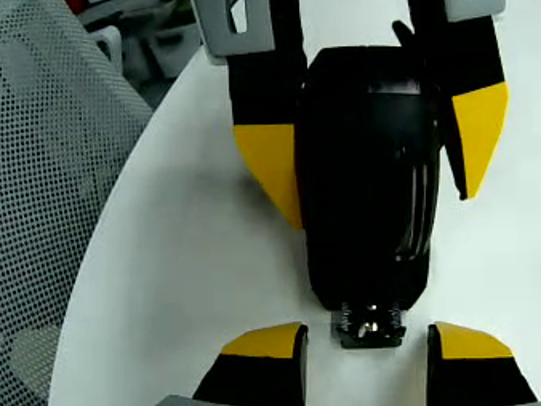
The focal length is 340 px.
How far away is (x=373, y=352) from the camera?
0.428ft

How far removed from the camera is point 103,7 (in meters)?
0.985

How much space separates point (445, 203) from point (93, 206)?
0.240 m

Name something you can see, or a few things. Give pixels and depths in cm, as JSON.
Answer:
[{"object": "tape measure", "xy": [364, 214], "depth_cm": 10.3}]

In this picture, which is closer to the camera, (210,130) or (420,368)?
(420,368)

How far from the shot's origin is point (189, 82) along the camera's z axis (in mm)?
292

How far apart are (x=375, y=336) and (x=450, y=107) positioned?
0.090 m

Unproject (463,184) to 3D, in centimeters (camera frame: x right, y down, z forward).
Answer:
(7.1, -0.6, 11.1)

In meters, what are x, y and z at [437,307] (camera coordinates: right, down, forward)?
(0.070, 0.049, 0.132)

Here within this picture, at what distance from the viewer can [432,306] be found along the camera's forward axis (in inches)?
5.26

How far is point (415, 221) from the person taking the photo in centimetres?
9.9

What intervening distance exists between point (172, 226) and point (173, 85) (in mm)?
159

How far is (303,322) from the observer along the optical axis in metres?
0.146

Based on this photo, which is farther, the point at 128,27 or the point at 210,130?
the point at 128,27

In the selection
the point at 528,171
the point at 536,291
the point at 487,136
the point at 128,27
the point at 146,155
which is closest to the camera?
the point at 487,136

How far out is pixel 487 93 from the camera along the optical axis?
0.295 feet

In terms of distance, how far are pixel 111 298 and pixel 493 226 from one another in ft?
0.687

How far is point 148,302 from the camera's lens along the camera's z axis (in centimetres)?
16.8
